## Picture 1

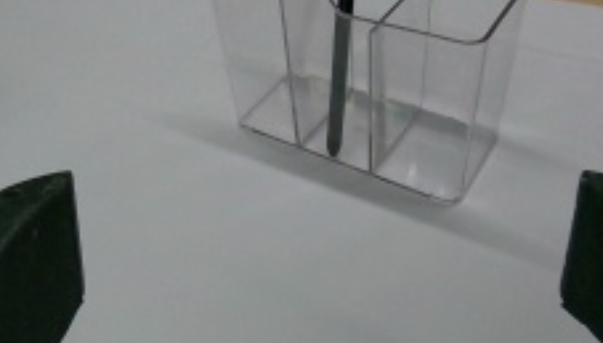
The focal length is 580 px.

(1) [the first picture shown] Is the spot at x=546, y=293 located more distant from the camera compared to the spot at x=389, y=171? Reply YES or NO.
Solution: NO
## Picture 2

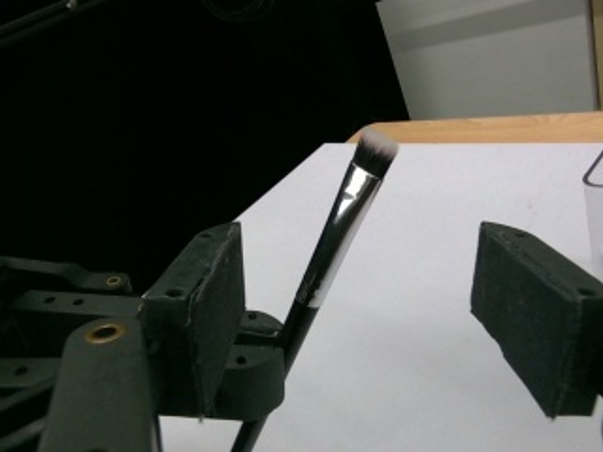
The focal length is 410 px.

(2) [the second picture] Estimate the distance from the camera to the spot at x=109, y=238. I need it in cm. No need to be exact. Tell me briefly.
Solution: 118 cm.
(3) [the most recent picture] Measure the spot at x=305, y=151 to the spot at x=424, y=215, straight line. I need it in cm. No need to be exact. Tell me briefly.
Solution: Roughly 130 cm in a straight line.
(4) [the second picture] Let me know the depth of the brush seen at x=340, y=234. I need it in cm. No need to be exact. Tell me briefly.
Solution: About 10 cm.
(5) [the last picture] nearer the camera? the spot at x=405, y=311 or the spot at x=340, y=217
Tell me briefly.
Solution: The spot at x=340, y=217, it seems.
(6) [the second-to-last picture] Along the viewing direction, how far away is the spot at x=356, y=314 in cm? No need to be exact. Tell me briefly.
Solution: The depth is 23 cm.
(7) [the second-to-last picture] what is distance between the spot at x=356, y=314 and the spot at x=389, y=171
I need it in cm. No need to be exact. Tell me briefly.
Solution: Looks like 7 cm.
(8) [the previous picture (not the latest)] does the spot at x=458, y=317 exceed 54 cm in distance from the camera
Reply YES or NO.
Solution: NO
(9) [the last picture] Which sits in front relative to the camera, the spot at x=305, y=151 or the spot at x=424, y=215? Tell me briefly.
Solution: The spot at x=424, y=215, by the look of it.
